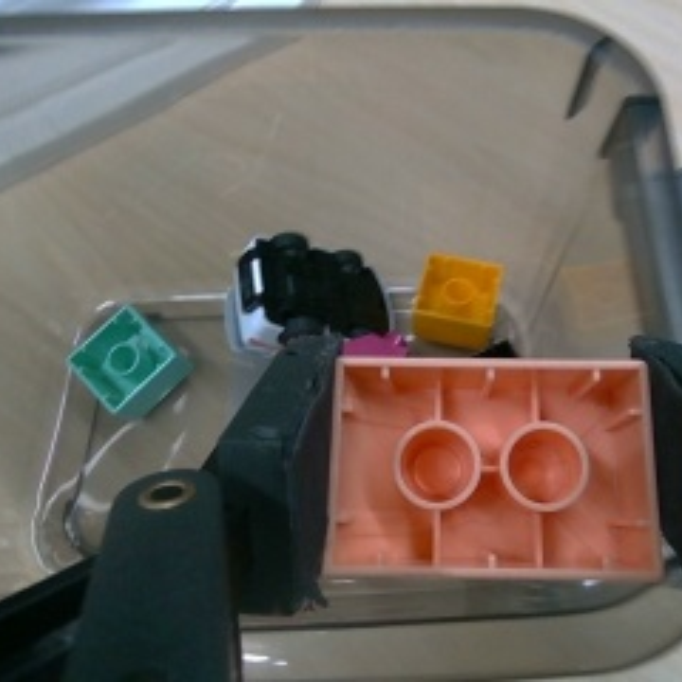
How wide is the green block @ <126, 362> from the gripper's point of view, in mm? about 35 mm
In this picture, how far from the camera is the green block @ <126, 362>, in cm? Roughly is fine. about 25 cm
